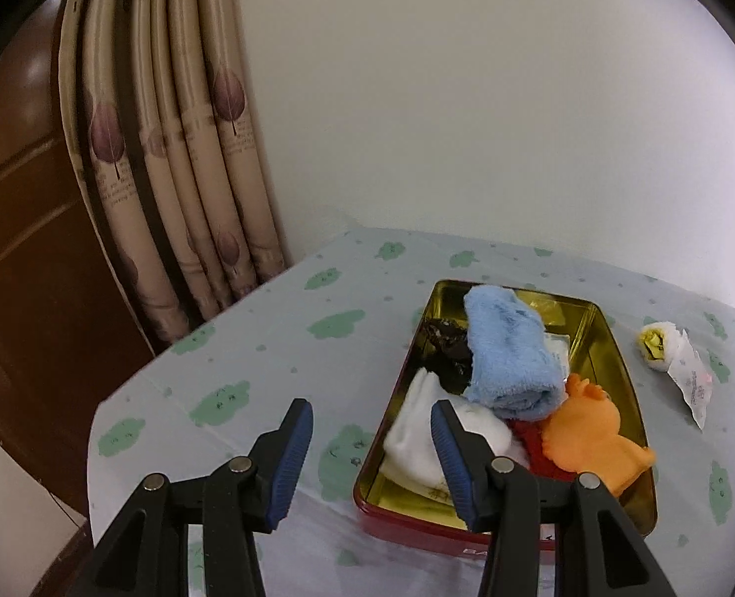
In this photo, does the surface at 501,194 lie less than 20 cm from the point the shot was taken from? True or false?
false
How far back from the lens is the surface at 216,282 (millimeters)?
It's 678 mm away.
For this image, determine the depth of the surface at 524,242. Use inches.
18.4 in from the camera.
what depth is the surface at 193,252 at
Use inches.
Maybe 23.6 in.
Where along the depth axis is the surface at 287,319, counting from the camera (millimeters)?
Close to 360 mm.
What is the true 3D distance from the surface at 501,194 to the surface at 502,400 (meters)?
0.406 m or so.
